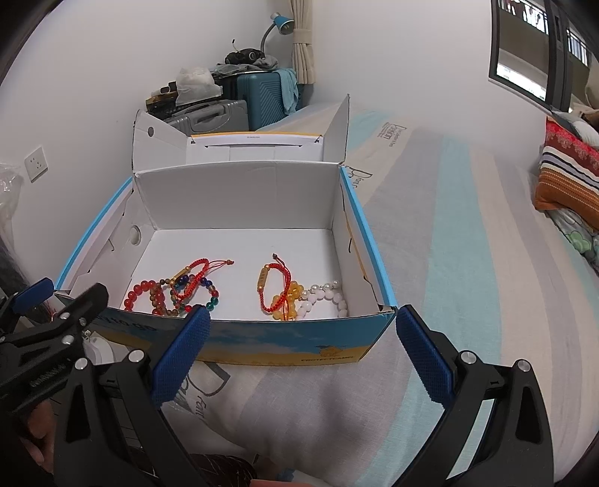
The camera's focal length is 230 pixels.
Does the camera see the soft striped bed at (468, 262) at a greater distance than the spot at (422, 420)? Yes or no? Yes.
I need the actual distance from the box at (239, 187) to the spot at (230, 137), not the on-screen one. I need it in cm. 26.3
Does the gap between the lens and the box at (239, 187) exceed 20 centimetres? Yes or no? Yes.
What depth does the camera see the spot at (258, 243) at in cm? 35.9
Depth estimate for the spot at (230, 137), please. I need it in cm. 50.3
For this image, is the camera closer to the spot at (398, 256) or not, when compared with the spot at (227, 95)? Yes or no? Yes.
